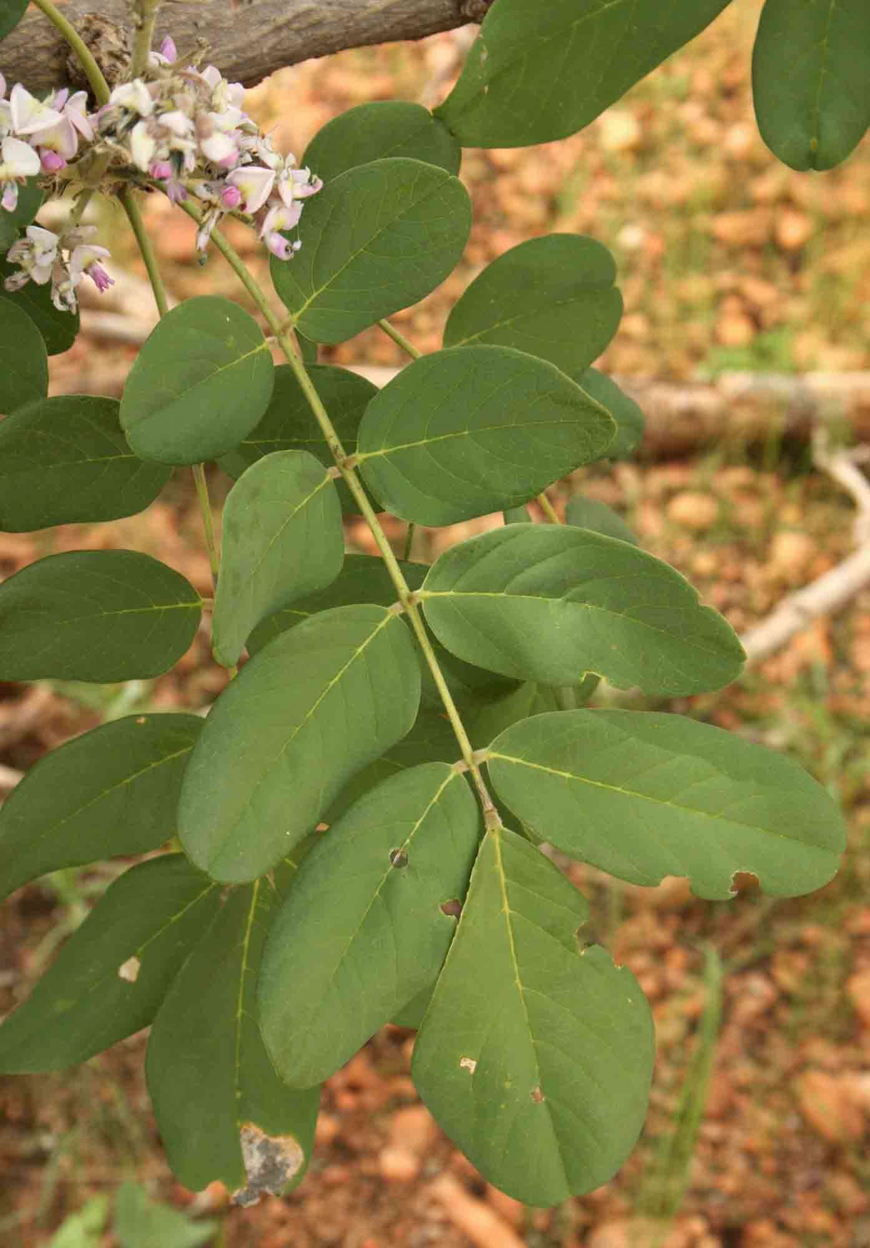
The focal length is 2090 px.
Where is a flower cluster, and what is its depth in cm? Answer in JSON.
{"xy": [207, 148], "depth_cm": 37.5}
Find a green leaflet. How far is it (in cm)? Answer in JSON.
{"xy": [534, 1033], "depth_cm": 37.5}
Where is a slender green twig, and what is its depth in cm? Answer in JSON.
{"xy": [366, 511], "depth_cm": 41.3}
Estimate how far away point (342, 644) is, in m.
0.391
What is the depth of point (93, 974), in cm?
42.9
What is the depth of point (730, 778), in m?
0.386
